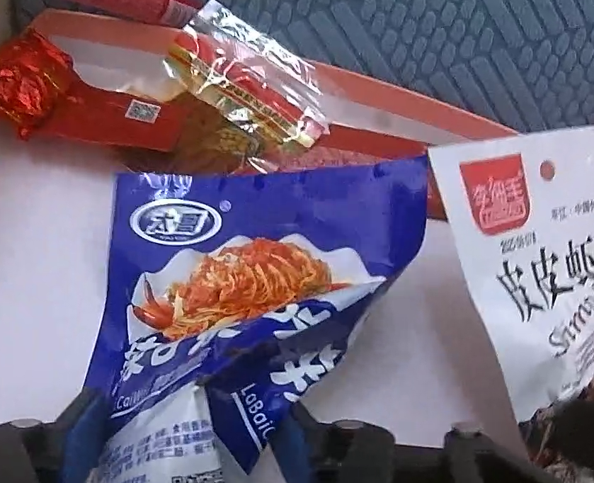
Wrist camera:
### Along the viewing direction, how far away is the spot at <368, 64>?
It's about 11.8 inches away.

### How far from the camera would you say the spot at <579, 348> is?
Close to 6.6 inches.

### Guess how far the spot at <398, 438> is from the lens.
It's 7.9 inches away.

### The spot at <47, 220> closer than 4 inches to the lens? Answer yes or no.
no

